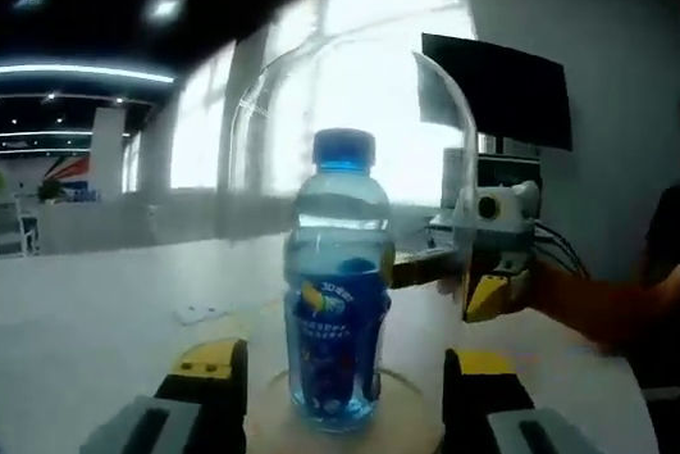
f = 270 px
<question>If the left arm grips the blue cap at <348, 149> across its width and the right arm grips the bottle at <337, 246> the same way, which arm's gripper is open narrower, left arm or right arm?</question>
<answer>left arm</answer>
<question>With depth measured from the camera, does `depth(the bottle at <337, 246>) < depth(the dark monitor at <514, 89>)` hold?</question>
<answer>yes</answer>
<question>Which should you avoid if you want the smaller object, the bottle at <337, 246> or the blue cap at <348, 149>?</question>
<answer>the bottle</answer>
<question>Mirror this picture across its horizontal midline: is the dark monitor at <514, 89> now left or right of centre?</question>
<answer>right</answer>
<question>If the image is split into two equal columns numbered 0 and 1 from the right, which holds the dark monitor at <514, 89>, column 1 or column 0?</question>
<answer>column 0</answer>
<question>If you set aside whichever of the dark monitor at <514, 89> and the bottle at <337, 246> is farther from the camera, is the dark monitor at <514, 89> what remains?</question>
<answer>no</answer>
